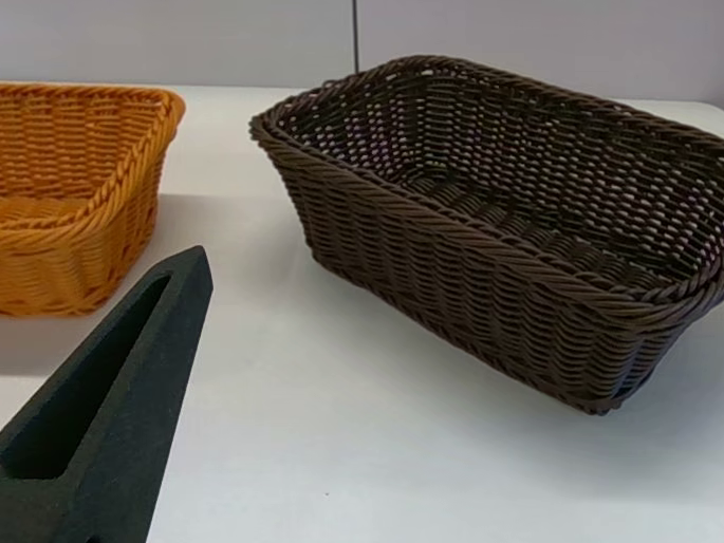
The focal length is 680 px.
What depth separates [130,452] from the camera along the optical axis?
0.294 feet

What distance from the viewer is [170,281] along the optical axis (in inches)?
4.40

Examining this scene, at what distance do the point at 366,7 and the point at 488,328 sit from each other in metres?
0.399

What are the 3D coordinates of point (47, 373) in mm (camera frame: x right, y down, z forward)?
(-171, 56, 380)

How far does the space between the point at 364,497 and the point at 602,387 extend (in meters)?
0.124

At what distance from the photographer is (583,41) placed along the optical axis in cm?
63.0

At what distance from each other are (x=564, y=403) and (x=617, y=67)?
1.367 ft

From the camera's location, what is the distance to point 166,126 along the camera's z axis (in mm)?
455

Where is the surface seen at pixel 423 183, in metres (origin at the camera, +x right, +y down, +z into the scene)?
(0.048, -0.067, 0.523)

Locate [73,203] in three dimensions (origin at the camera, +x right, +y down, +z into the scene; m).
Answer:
(-0.216, -0.051, 0.530)

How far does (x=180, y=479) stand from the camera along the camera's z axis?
0.321m

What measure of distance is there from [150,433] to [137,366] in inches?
0.42

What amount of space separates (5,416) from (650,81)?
598 millimetres

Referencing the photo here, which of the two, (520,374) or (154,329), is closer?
(154,329)

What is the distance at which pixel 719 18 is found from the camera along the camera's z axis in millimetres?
599

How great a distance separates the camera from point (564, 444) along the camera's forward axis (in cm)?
32.4

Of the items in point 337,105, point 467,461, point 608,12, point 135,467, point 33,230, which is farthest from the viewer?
point 608,12

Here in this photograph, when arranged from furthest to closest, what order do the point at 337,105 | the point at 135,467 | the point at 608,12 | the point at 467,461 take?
the point at 608,12 → the point at 337,105 → the point at 467,461 → the point at 135,467

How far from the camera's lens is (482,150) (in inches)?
19.61

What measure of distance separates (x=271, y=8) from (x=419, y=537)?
52.3cm

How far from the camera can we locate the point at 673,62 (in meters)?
0.628

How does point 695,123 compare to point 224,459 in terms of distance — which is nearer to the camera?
point 224,459

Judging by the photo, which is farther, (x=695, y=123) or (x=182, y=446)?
(x=695, y=123)
